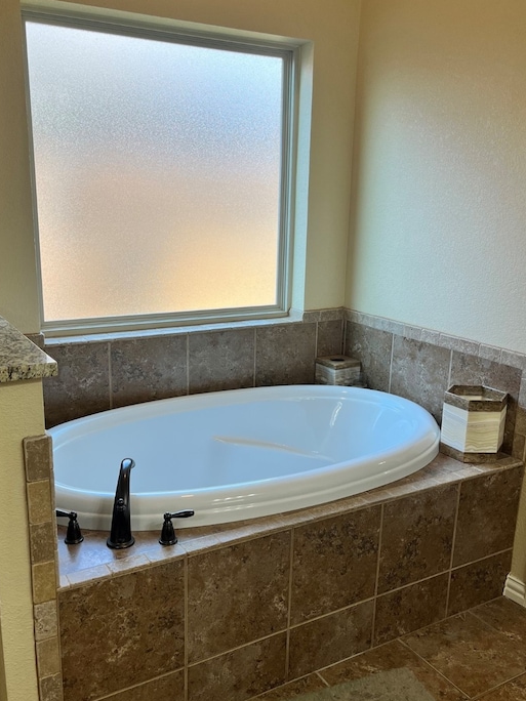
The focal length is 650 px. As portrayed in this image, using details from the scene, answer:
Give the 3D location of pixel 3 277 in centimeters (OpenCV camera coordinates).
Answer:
(-92, -26, 229)

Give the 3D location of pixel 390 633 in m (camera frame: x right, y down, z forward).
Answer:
(0.42, 0.93, 2.12)

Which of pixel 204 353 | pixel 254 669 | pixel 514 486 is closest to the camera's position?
pixel 254 669

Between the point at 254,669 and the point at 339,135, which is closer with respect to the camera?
the point at 254,669

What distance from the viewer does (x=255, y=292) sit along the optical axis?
9.89ft

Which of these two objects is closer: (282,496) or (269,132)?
(282,496)

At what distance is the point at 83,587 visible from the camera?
152 cm

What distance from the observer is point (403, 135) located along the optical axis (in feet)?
8.86

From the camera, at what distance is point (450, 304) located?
257cm

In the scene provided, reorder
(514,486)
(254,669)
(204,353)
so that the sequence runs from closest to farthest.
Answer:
(254,669), (514,486), (204,353)

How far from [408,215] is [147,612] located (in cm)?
187

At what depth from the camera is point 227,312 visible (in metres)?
2.93

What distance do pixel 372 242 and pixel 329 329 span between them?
0.45 m

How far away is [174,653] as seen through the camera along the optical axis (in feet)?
5.53

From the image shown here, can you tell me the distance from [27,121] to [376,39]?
1.49 meters

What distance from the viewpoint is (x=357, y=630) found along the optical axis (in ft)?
6.68

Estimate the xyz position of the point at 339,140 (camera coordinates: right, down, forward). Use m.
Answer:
(0.35, -0.94, 2.93)

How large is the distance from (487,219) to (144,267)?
4.47 ft

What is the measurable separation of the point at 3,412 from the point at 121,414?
114 cm

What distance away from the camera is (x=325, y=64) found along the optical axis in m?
2.80

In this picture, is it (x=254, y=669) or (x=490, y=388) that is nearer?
(x=254, y=669)

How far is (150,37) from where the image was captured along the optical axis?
2541 millimetres

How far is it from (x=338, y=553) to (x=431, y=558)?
42 centimetres
